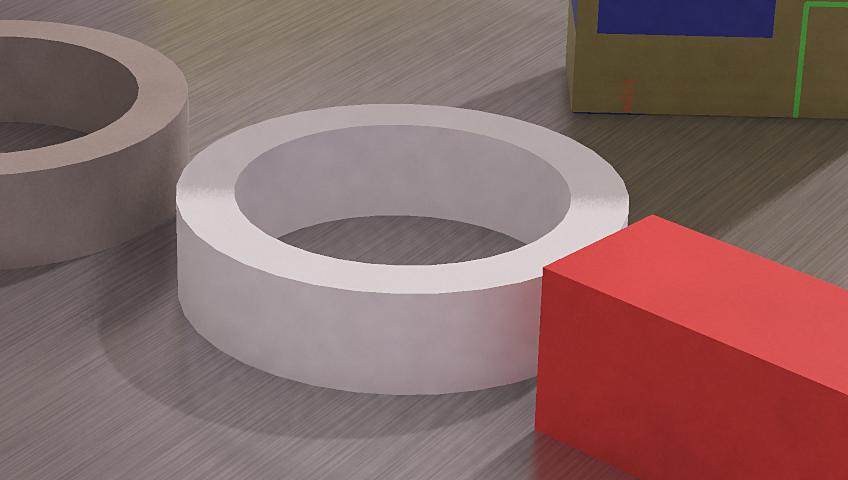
How far off is the spot at pixel column 32, row 120 from whoever took this picture in centimeters? Leave out the unit.
63.7
How far off is the spot at pixel column 153, row 202 from whoever took this picture in centimeters? Leave out the unit.
58.0
How far off is the spot at pixel column 559, row 176 from whoever took this picture in centimeters? Leave out the unit.
55.9
How far off is the spot at pixel column 735, row 94 from whoever took this picture in centimeters? Leave out the unit.
64.9
How far off is the spot at pixel column 704, row 315 from whoever took this picture in centimeters? Leave out the unit.
46.7
How far off is the spot at pixel column 679, row 59 from whoever took this picture in centimeters? Leave out the unit.
64.5
Estimate how far the spot at pixel column 735, row 94 lies from the spot at pixel column 32, row 120 in the physical scene. Report lengths in centimeters. Leave out the unit.
18.7
Estimate how far from the lens the spot at pixel column 509, row 64 is. Report lengths in centimeters. Leave out the unit.
68.4
